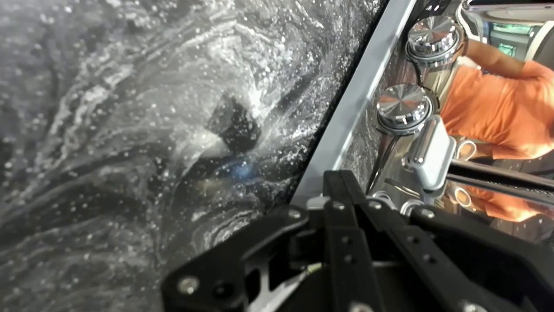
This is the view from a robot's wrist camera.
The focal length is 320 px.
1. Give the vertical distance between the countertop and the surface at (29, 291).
0.0 centimeters
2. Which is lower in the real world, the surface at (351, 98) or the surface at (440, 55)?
The surface at (351, 98)
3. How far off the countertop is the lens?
12.7 centimeters
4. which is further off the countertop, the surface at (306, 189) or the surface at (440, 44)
The surface at (440, 44)
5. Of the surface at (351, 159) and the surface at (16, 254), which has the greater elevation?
The surface at (351, 159)
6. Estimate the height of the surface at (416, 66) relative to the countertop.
4.8 centimeters
